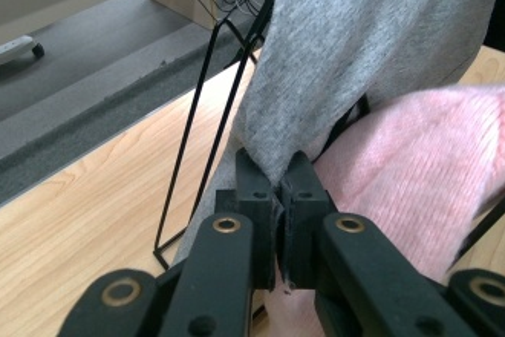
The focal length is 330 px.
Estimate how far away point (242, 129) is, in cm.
9.8
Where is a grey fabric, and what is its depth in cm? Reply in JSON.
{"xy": [377, 29], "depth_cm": 9.7}
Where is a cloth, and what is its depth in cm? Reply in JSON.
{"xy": [427, 158], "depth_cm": 10.3}
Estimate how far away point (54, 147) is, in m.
1.19
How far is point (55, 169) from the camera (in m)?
1.13
